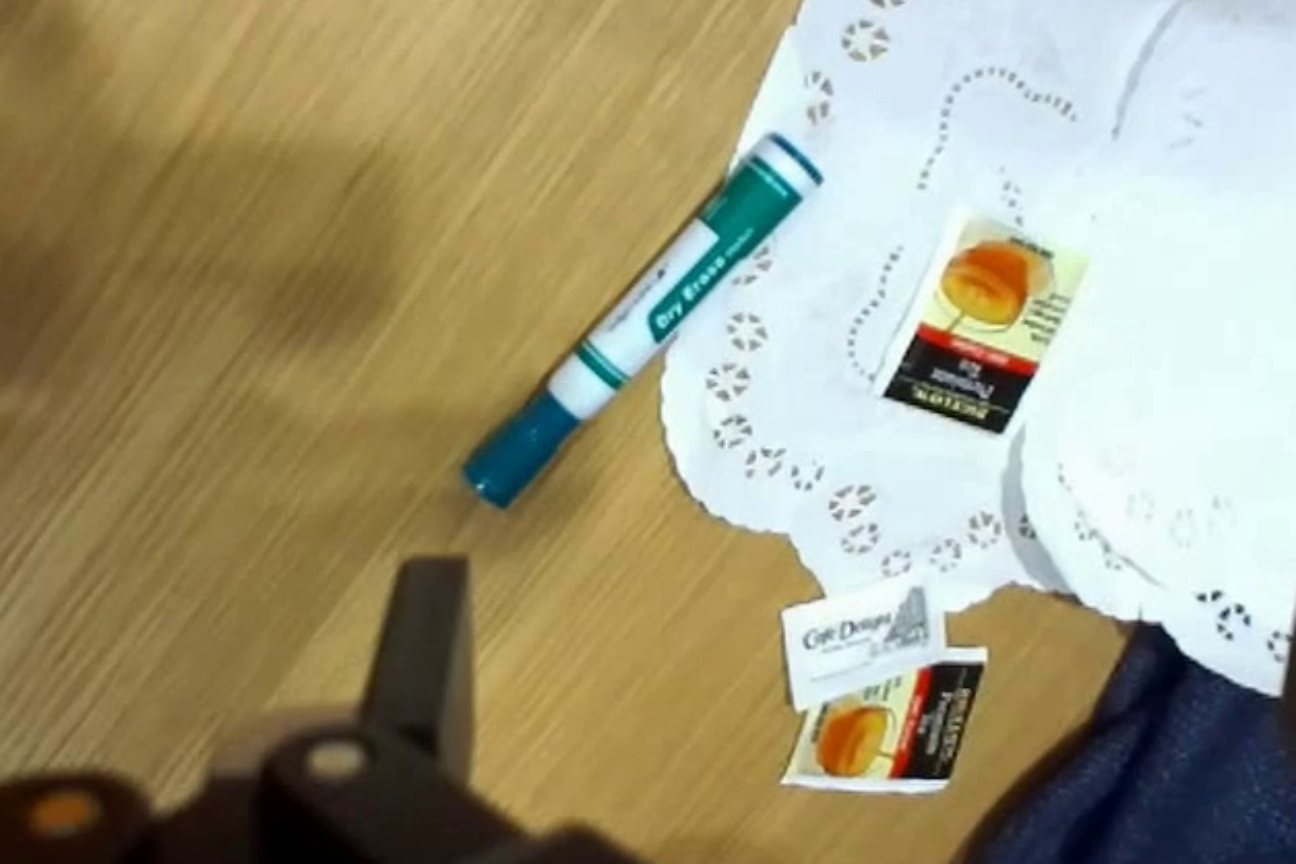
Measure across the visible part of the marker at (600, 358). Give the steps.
Physical size ≈ 12.7 cm
Endpoints: (475, 489), (799, 152)
Size in the image = √((799 − 475)² + (489 − 152)²) = 467 px
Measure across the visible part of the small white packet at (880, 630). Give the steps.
Physical size ≈ 5.5 cm
Endpoints: (785, 663), (942, 610)
Size in the image = √((942 − 785)² + (663 − 610)²) = 166 px
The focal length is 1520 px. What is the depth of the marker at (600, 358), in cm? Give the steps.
Distance from the camera = focal length × physical size / size in the image = 1520 × 12.7 / 467 = 41.3 cm
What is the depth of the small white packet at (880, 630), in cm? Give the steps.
Distance from the camera = focal length × physical size / size in the image = 1520 × 5.5 / 166 = 50.4 cm
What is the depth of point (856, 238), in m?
0.435
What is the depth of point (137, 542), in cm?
42.0
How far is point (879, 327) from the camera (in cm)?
44.8
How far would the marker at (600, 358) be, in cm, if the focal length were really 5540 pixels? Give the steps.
Distance from the camera = focal length × physical size / size in the image = 5540 × 12.7 / 467 = 150.7 cm
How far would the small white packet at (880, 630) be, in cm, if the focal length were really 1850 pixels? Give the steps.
Distance from the camera = focal length × physical size / size in the image = 1850 × 5.5 / 166 = 61.3 cm
